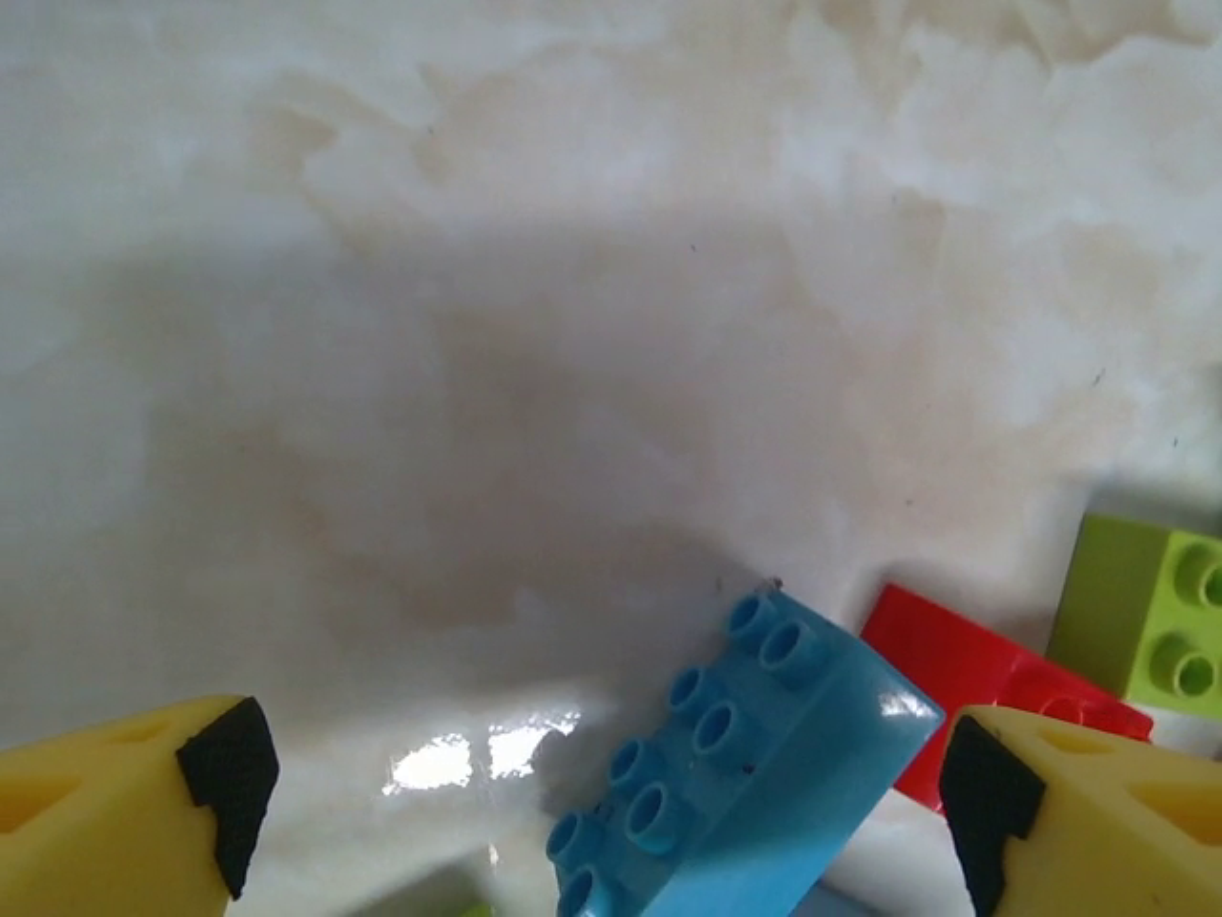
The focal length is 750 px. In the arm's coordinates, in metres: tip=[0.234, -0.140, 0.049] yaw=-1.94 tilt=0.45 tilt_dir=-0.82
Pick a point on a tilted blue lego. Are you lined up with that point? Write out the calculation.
Tilted blue lego: at (745, 784)
Where the gripper would land: (558, 648)
Offset right in the picture ≈ 0.023 m
Offset up in the picture ≈ -0.013 m
Picture right, in the arm's axes = (cos(yaw), sin(yaw)) = (cos(-1.94), sin(-1.94)) = (-0.361, -0.933)
Picture up, in the arm's axes = (-sin(yaw), cos(yaw)) = (0.933, -0.361)
Move = offset right × picture right + offset up × picture up = 0.023 × (-0.361, -0.933) + (-0.013) × (0.933, -0.361) = (-0.020, -0.017) m
New position = tip + move = (0.234, -0.140) + (-0.020, -0.017) = (0.214, -0.157) m
Distance to move = √((-0.020)² + (-0.017)²) = 0.026 m
Lined up (within 0.02 m)? 0.026 ≥ 0.02, so no
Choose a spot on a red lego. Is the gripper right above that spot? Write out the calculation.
Red lego: at (974, 669)
Where the gripper would land: (558, 648)
Offset right in the picture ≈ 0.068 m
Offset up in the picture ≈ -0.002 m
Picture right, in the arm's axes = (cos(yaw), sin(yaw)) = (cos(-1.94), sin(-1.94)) = (-0.361, -0.933)
Picture up, in the arm's axes = (-sin(yaw), cos(yaw)) = (0.933, -0.361)
Move = offset right × picture right + offset up × picture up = 0.068 × (-0.361, -0.933) + (-0.002) × (0.933, -0.361) = (-0.026, -0.063) m
New position = tip + move = (0.234, -0.140) + (-0.026, -0.063) = (0.208, -0.203) m
Distance to move = √((-0.026)² + (-0.063)²) = 0.068 m
Lined up (within 0.02 m)? 0.068 ≥ 0.02, so no
